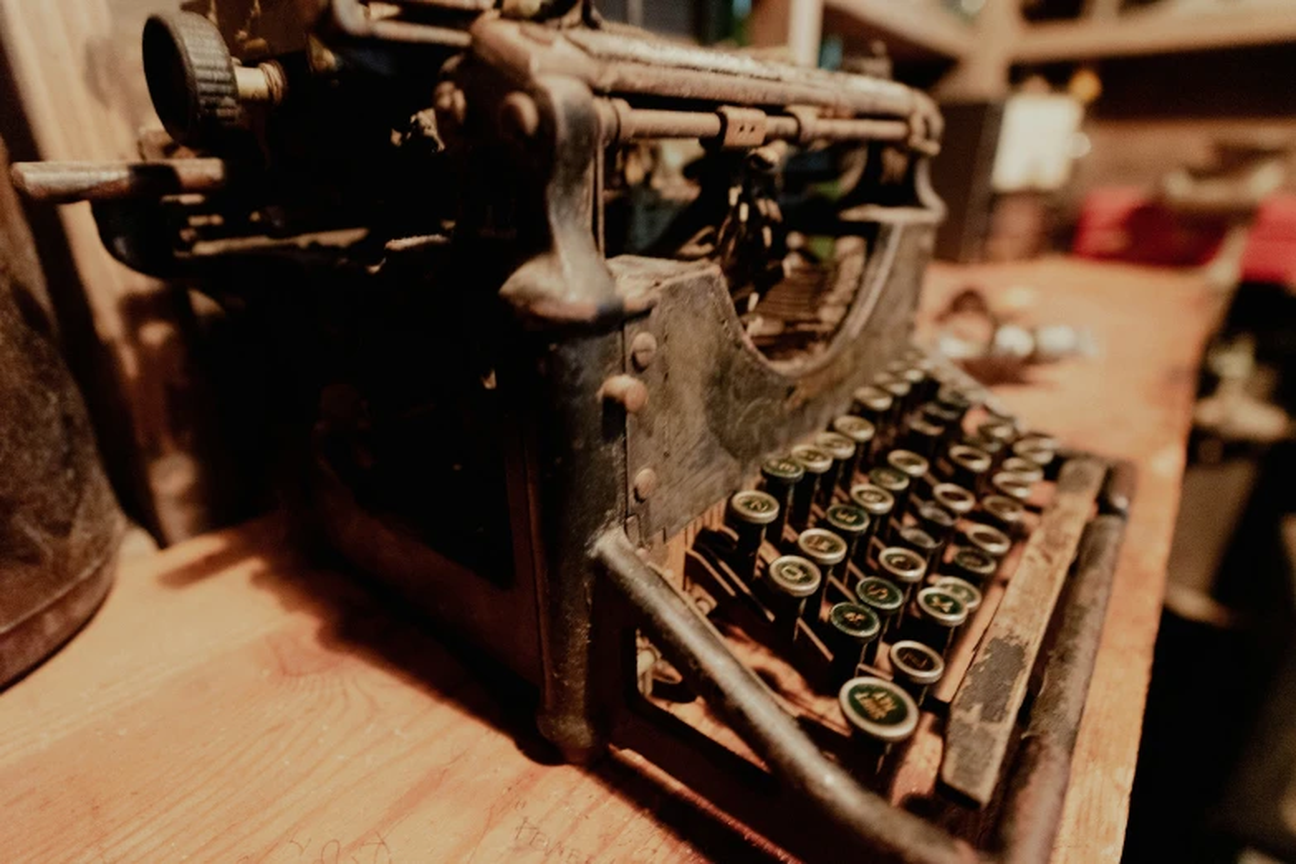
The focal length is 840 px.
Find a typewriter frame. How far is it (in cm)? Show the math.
Location: (664, 406)
Edges: (482, 17), (879, 853)
Apparent size = sqrt((879 - 482)^2 + (853 - 17)^2) = 925 px
Actual size ≈ 28.0 cm
Depth = focal length * actual size / apparent size = 840 * 28.0 / 925 = 25.4 cm
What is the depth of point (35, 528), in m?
0.304
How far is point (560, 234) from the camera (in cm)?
22.1
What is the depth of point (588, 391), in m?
0.232
